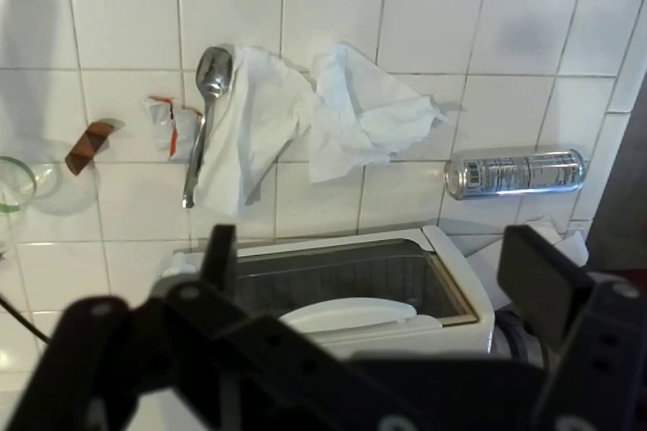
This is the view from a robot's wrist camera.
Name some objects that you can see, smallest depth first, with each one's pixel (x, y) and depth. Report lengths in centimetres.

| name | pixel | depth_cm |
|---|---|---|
| metal spoon | [214, 70] | 55.0 |
| brown wrapper | [85, 149] | 57.3 |
| white toaster oven | [414, 290] | 61.1 |
| silver can | [563, 171] | 62.3 |

